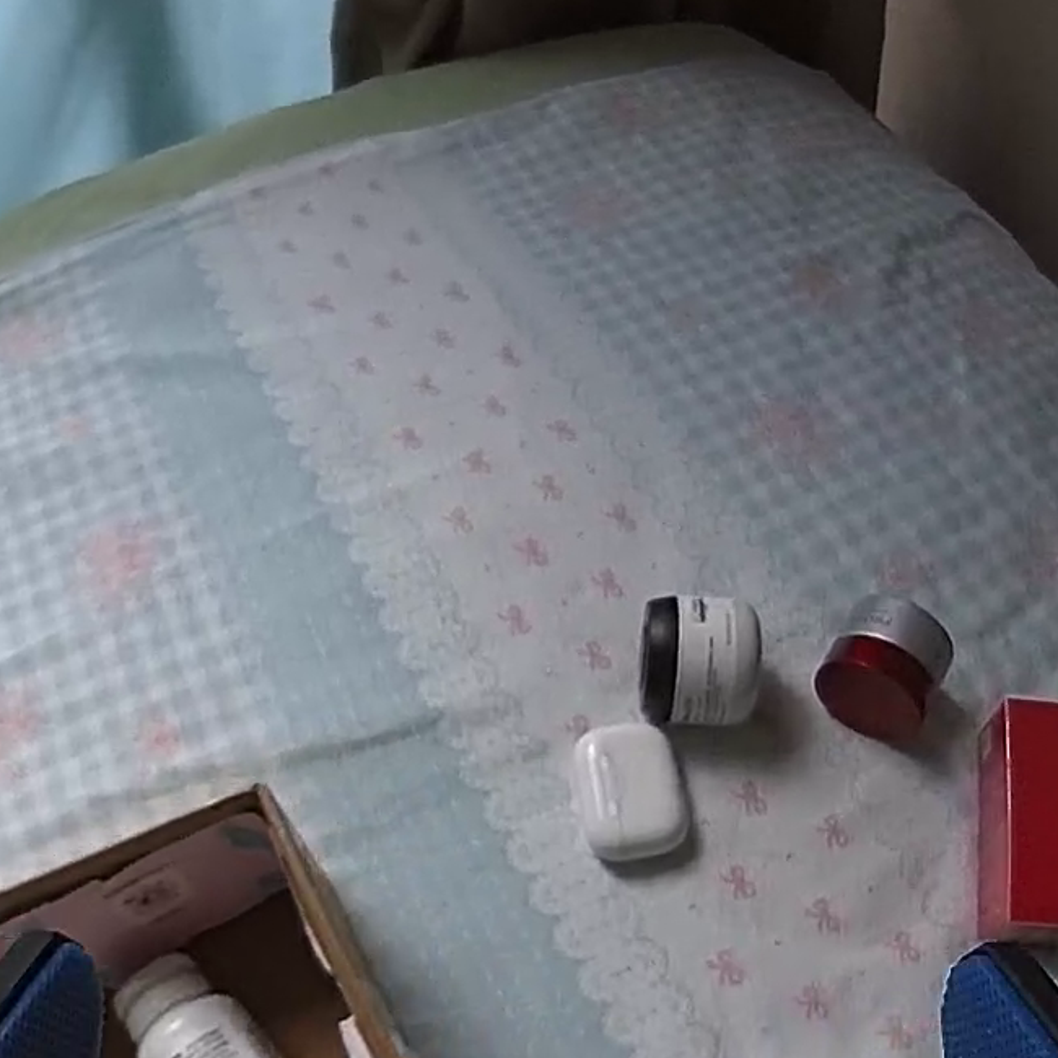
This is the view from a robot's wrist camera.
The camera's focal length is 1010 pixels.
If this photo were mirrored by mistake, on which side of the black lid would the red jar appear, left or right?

left

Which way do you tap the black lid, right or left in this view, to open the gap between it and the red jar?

left

